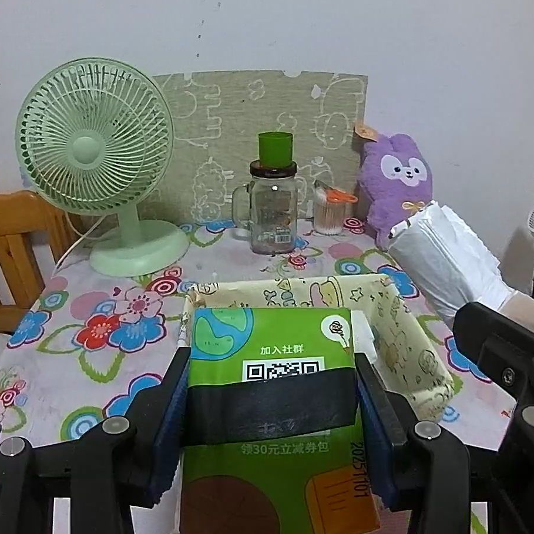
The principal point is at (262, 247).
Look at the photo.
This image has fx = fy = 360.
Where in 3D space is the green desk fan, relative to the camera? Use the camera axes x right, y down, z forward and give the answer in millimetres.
(-206, -119, 389)
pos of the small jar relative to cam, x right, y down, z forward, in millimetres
(106, -84, 619)
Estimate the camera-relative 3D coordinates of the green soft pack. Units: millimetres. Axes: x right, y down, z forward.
(2, 41, 90)
